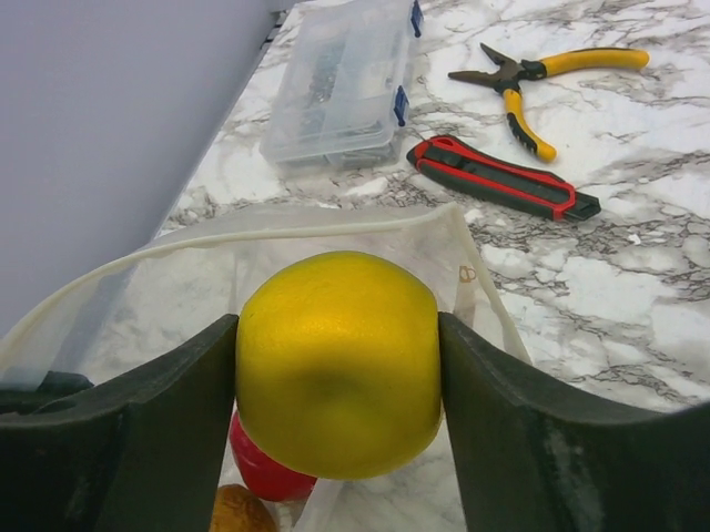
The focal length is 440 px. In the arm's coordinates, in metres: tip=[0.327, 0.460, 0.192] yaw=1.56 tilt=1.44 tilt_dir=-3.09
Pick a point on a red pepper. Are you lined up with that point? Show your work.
Red pepper: at (270, 481)
Spot straight below the gripper: (340, 325)
Gap right in the picture ≈ -0.102 m
Gap up in the picture ≈ -0.034 m
Picture right, in the arm's axes = (cos(yaw), sin(yaw)) = (cos(1.56), sin(1.56)) = (0.011, 1.000)
Picture up, in the arm's axes = (-sin(yaw), cos(yaw)) = (-1.000, 0.011)
Move = gap right · picture right + gap up · picture up = -0.102 · (0.011, 1.000) + (-0.034) · (-1.000, 0.011) = (0.033, -0.102) m
New position = tip + move = (0.327, 0.460) + (0.033, -0.102) = (0.360, 0.358) m
Length of the move = √(0.033² + (-0.102)²) = 0.107 m
Lined up (within 0.02 m)? 0.107 ≥ 0.02, so no
